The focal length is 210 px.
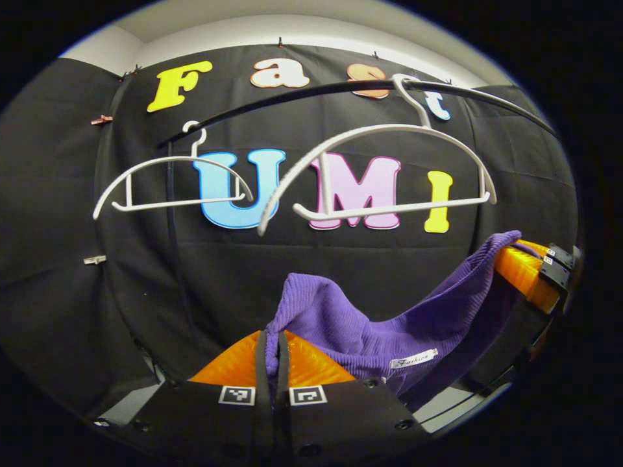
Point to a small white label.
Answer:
(412, 359)

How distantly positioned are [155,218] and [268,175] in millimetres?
482

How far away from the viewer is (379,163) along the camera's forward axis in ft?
2.317

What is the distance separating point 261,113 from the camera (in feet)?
2.064

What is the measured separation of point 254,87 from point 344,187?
0.567 metres

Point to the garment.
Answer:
[378, 328]

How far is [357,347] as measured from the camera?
0.506ft

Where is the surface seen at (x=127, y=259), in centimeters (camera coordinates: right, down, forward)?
(-78.9, 13.2, 63.3)

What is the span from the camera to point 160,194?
2.036 ft

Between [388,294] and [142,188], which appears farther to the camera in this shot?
[388,294]

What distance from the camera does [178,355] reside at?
2.465ft

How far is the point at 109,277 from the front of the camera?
1.859 ft

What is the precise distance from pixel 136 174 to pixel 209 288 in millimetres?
618

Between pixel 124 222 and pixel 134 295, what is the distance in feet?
1.337

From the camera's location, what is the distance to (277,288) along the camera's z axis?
75.7 centimetres

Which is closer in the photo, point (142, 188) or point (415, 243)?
point (142, 188)

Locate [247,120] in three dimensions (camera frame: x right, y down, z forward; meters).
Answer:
(-0.210, -0.473, 0.626)

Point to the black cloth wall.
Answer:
[50, 227]

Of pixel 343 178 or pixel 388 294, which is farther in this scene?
pixel 388 294

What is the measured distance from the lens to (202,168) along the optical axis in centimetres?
61.9
